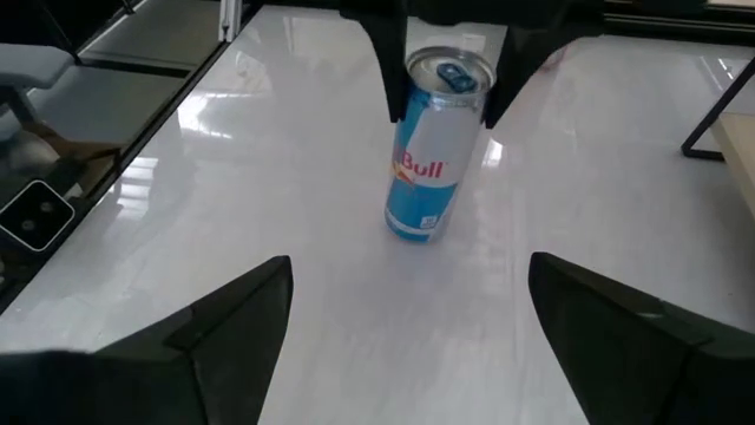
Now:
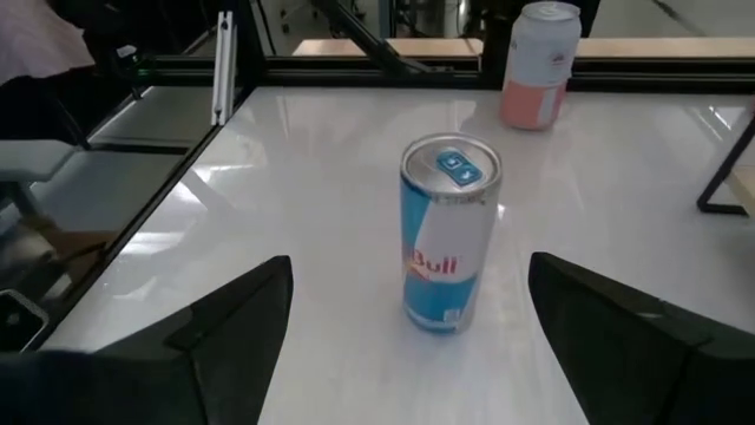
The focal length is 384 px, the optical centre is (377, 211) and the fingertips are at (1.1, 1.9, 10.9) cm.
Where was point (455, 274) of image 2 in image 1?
[439, 179]
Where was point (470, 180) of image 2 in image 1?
[465, 88]
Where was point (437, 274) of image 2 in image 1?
[422, 178]
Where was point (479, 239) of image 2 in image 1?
[466, 147]
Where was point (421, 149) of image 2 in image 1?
[424, 58]
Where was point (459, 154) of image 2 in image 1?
[457, 66]
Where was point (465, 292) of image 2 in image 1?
[444, 199]
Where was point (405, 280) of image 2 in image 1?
[390, 186]
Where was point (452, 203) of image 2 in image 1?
[446, 107]
